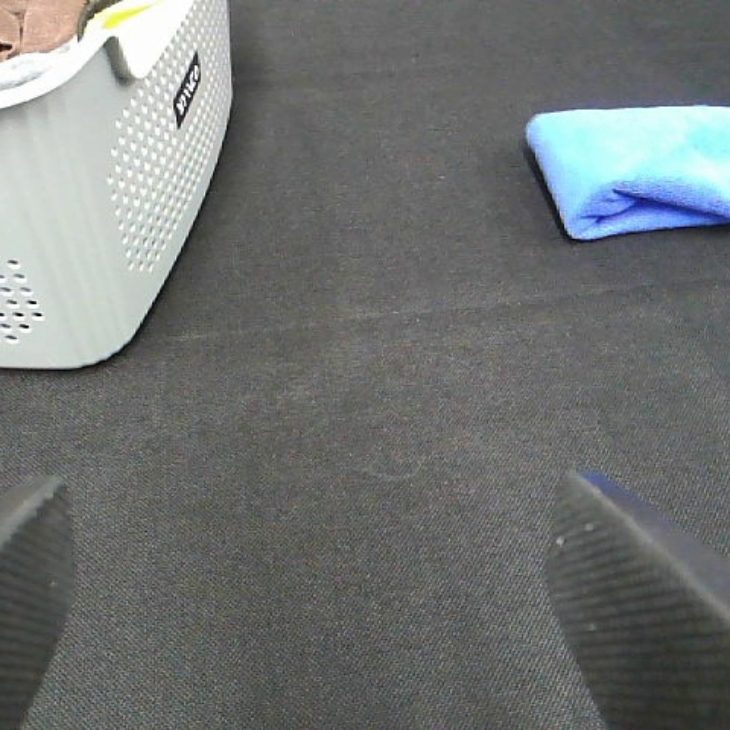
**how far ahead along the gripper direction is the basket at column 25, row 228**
254 mm

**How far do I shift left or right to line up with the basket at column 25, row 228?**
133 mm to the left

